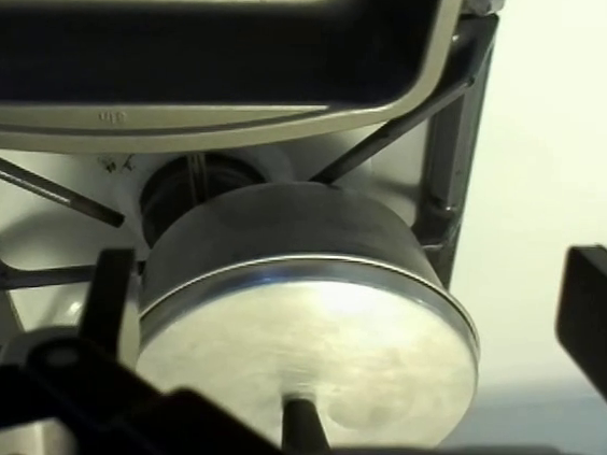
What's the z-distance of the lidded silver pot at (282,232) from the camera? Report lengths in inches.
12.6

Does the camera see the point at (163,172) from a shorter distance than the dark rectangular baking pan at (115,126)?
no

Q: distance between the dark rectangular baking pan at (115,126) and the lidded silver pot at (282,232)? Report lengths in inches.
3.5

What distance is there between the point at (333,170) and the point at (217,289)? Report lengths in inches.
3.5

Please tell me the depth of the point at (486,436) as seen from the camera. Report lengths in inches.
22.9

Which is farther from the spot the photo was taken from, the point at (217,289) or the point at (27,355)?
point at (217,289)

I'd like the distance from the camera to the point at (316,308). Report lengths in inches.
12.2

